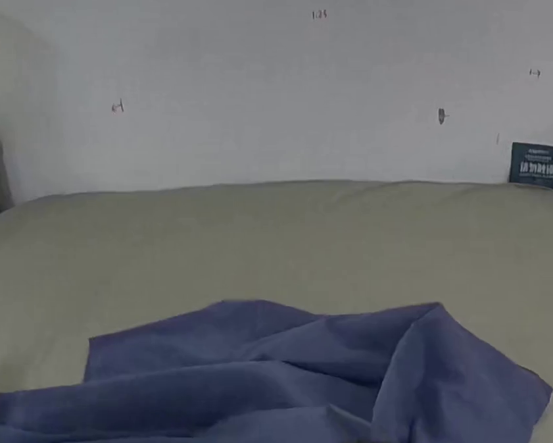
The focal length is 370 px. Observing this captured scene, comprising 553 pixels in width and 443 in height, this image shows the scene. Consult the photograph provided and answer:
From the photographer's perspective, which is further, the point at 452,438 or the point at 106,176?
the point at 106,176

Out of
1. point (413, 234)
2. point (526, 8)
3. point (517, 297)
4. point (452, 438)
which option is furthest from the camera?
point (526, 8)

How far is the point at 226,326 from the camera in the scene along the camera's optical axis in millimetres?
385

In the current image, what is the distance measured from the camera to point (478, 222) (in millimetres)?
631

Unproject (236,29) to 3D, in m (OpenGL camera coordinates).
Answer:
(-0.135, 0.533, -0.977)

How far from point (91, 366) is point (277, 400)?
237 mm

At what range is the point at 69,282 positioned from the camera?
0.572 meters

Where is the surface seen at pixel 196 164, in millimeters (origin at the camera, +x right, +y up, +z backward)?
(-244, 173, -1131)

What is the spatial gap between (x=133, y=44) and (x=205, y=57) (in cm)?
25.1

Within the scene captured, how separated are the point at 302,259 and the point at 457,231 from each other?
283mm

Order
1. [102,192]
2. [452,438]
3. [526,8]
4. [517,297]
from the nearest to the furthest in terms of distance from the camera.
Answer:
[452,438]
[517,297]
[526,8]
[102,192]

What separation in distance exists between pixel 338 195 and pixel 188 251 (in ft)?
1.245

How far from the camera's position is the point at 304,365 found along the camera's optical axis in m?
0.275

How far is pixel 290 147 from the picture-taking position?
1.055 m

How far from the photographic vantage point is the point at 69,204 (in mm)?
1100

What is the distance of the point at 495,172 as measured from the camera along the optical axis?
3.102 ft

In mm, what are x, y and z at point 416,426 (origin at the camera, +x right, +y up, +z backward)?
(85, -130, -201)

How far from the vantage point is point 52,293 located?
542mm

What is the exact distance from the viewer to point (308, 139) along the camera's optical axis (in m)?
1.037

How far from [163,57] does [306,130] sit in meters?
0.487

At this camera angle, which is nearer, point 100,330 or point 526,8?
point 100,330

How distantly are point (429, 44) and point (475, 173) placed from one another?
1.276ft

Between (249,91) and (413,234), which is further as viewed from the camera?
(249,91)
